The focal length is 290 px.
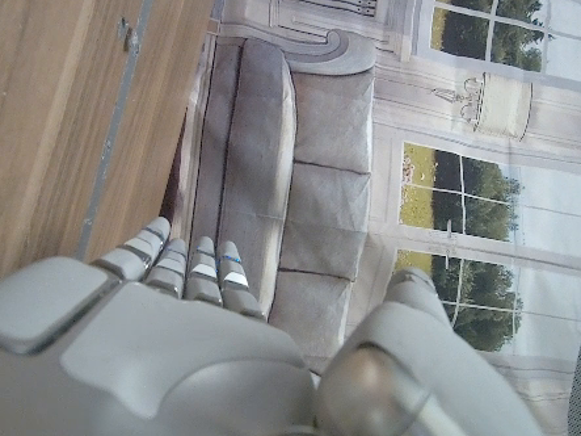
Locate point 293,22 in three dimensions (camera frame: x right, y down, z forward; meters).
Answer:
(0.001, -0.347, 0.589)

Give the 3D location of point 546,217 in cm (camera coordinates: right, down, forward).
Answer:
(51.0, 0.2, 64.5)

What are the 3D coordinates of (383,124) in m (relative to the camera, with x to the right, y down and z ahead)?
(0.176, -0.166, 0.596)

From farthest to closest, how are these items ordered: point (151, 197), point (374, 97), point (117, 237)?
point (374, 97), point (151, 197), point (117, 237)

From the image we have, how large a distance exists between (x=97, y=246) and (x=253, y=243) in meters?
0.299

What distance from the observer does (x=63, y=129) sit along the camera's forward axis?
17.7 centimetres

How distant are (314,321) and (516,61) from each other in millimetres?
648

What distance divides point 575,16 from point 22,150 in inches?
39.19

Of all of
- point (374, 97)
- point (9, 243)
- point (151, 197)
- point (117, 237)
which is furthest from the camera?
point (374, 97)

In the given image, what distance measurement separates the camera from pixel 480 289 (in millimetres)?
589

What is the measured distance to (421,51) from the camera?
0.636 m

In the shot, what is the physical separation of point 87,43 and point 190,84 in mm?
358

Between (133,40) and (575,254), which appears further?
(575,254)

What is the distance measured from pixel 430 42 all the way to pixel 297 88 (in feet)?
0.980

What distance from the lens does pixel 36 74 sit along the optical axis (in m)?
0.145

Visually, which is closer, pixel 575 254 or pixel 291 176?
pixel 291 176

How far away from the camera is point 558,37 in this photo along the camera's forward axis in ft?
2.275

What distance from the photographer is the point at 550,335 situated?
0.630 metres

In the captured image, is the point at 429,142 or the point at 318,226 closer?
the point at 318,226

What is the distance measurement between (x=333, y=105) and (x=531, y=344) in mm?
585

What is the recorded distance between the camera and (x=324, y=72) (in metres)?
0.584

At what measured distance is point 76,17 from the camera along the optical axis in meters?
0.169

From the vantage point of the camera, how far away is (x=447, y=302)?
1.875ft
